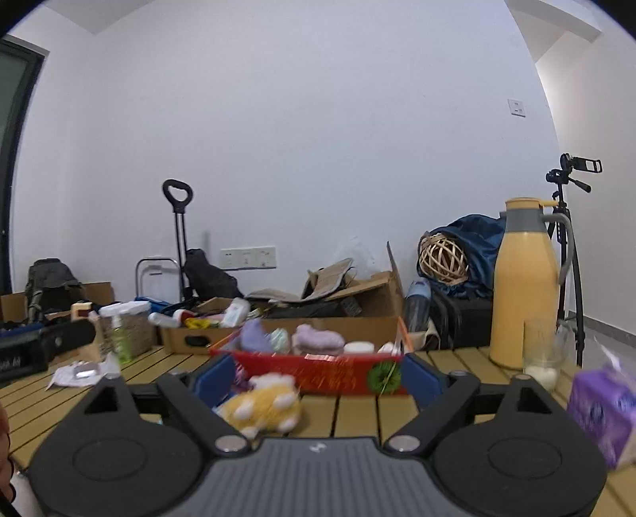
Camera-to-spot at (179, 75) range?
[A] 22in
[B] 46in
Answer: B
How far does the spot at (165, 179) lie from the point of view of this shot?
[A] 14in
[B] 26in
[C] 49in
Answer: C
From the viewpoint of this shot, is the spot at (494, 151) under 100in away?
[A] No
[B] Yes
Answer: B
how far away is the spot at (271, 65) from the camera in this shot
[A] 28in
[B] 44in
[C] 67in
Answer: B
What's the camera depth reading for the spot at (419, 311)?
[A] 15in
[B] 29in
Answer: B
